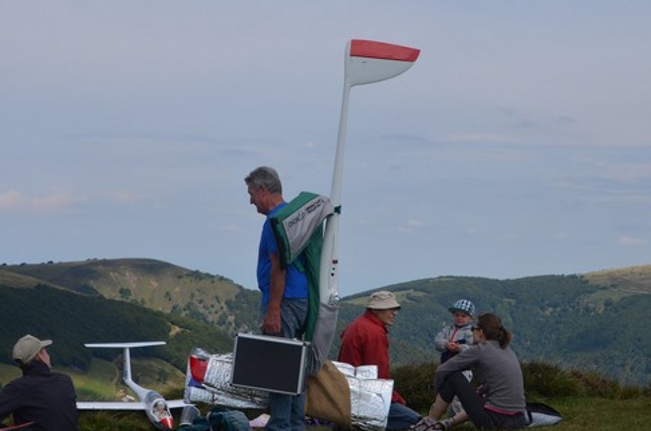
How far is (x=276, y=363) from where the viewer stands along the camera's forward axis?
930 centimetres

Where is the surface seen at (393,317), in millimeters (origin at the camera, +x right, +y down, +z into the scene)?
(655, 993, 11297)

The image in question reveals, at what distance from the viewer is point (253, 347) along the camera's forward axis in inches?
369

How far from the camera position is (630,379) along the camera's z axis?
14583mm

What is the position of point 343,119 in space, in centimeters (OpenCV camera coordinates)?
(16, -84, 1021)

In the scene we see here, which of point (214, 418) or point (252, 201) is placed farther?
point (214, 418)

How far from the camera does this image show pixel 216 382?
33.0ft

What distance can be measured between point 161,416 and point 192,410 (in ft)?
5.18

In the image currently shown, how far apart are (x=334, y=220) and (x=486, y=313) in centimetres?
175

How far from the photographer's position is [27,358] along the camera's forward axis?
8.45 meters

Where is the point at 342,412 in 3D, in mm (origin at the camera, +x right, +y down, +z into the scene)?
(142, 1677, 9898)

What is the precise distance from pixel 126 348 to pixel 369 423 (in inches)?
414

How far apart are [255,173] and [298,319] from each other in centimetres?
125

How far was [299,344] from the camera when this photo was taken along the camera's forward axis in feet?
30.4

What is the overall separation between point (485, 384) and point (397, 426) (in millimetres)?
960

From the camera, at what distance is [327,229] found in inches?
392

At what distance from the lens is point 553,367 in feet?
47.2

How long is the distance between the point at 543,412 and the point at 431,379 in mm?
3810

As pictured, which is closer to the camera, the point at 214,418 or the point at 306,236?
the point at 306,236

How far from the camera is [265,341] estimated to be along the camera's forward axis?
9.30 metres

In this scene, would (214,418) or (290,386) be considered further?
(214,418)
